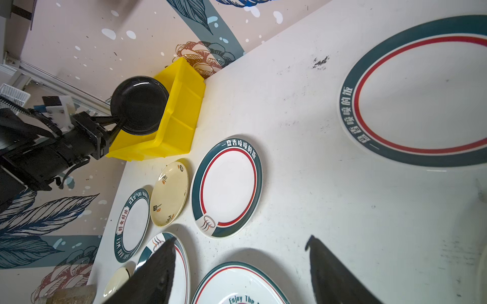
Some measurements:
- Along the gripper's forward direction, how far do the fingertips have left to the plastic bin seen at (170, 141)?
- 30.8 cm
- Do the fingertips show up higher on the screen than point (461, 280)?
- yes
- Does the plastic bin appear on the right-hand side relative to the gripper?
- no
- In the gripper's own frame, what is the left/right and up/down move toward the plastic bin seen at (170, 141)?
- left: 16.7 cm; down: 7.9 cm
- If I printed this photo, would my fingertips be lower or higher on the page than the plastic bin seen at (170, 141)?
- lower
